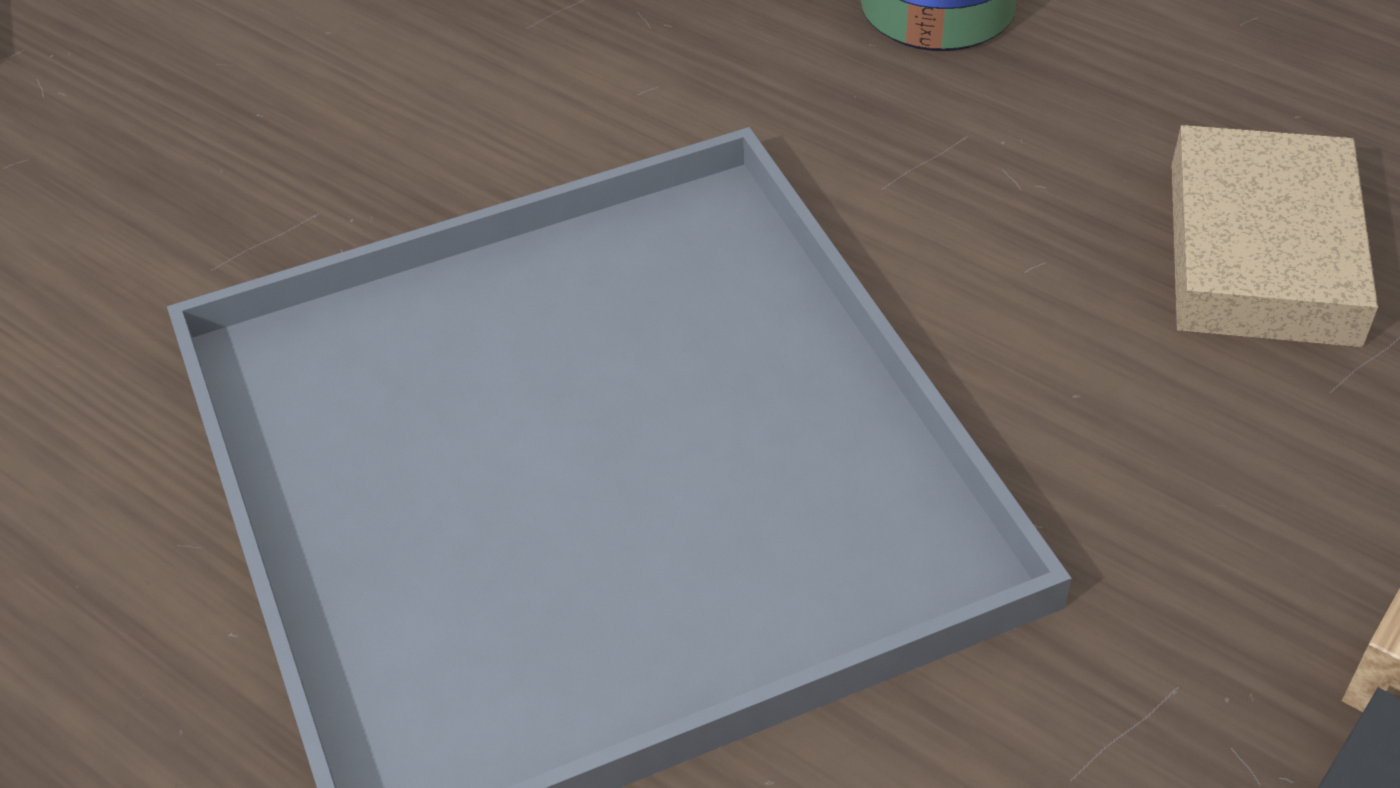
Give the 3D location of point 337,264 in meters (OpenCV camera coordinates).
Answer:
(-0.168, -0.060, 0.783)

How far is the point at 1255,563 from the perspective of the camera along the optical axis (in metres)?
0.68

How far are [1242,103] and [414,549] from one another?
483 mm

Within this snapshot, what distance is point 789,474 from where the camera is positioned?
71.3cm

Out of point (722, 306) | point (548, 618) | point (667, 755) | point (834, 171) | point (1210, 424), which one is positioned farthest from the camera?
point (834, 171)

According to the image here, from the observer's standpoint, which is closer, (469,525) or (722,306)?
(469,525)

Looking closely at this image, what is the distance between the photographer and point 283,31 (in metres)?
0.94

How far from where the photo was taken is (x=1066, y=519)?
69.6 cm

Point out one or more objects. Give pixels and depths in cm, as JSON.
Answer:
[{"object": "box", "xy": [1271, 237], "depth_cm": 76.3}]

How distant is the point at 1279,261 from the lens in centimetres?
75.3

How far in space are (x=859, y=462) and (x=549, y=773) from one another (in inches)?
7.75

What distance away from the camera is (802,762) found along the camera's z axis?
626mm

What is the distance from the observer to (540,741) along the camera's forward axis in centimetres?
63.2

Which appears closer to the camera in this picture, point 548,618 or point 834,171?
point 548,618

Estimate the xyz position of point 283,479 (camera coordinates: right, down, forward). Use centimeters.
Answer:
(-17.8, 3.7, 72.0)

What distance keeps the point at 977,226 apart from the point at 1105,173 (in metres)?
0.08

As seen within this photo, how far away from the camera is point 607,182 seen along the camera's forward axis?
0.82 metres

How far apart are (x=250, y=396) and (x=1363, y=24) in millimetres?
613
